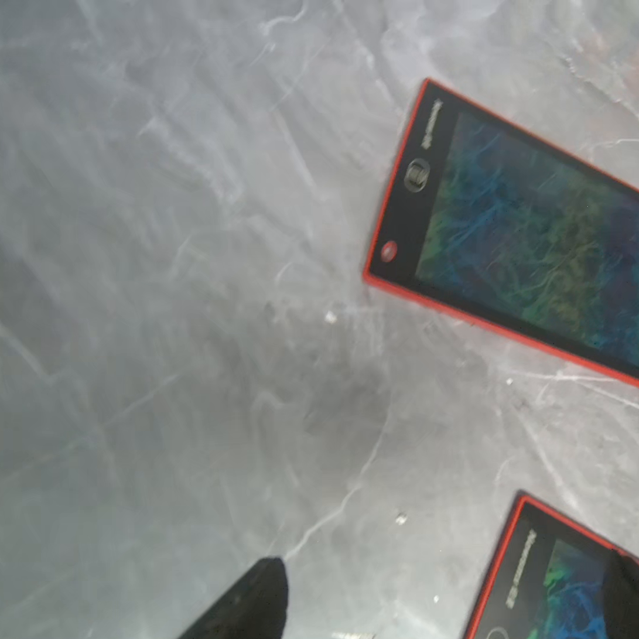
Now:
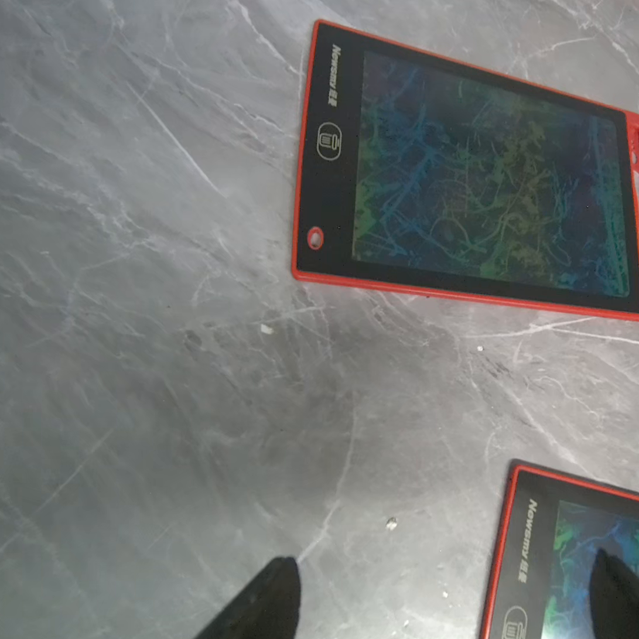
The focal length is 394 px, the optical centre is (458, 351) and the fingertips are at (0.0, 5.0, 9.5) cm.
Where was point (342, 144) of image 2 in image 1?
[427, 180]
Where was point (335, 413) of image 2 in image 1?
[372, 405]
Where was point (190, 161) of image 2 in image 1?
[300, 164]
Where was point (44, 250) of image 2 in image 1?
[169, 208]
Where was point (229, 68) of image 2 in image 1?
[348, 99]
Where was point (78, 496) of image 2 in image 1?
[143, 418]
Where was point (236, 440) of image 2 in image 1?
[285, 406]
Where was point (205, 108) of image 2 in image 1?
[322, 126]
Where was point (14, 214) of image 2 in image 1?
[153, 174]
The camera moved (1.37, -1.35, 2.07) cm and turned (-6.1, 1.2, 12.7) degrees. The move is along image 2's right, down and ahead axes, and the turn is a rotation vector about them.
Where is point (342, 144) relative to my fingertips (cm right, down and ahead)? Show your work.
Same point in image 1: (427, 180)
Lens distortion: small, but non-square pixels can throw off triangulation
Depth by eye ≈ 21.2 cm
Right of the camera ≈ -6.2 cm
Down from the camera ≈ -10.5 cm
From the fingertips = (right, down, depth) − fingertips = (-6.2, -10.5, 21.2) − (0.0, 5.0, 9.5) = (-6.2, -15.5, 11.7) cm
Would the fingertips close on that exact spot? no
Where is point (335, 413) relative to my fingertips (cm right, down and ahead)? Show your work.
Same point in image 1: (372, 405)
Lens distortion: small
With the camera's turn undone = (372, 405) rotated by (6.1, -1.2, -12.7) degrees = (374, 382)
Shift in x = 374 − 335 = 39 px
Pixels from centre = 374 − 458 = -84 px
Depth = (focal length × move right − pixels from centre × move ahead) ÷ shift = (394 × 1.37 − (-84) × 2.07) ÷ 39 = (539.78 − (-173.88)) ÷ 39 = 713.66 ÷ 39 = 18.3 cm
Right of the camera ≈ -5.7 cm
Down from the camera ≈ 2.7 cm
From the fingertips = (right, down, depth) − fingertips = (-5.7, 2.7, 18.3) − (0.0, 5.0, 9.5) = (-5.7, -2.3, 8.8) cm
Would the fingertips close on that exact spot? no
